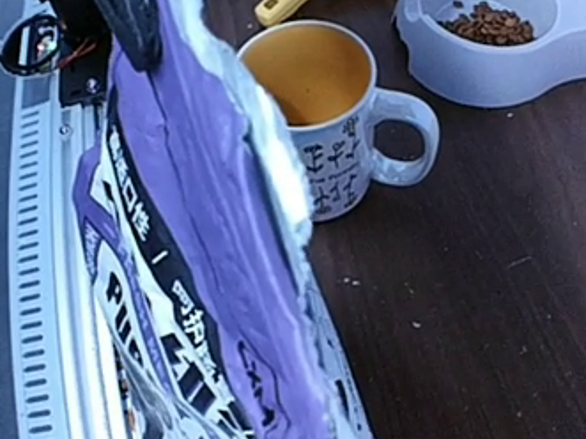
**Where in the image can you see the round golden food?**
No round golden food in view, so I can't say.

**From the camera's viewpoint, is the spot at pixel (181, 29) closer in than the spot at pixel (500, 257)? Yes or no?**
yes

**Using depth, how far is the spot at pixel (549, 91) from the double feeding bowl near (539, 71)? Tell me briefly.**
Straight-line distance, the spot at pixel (549, 91) to the double feeding bowl near (539, 71): 33 mm.

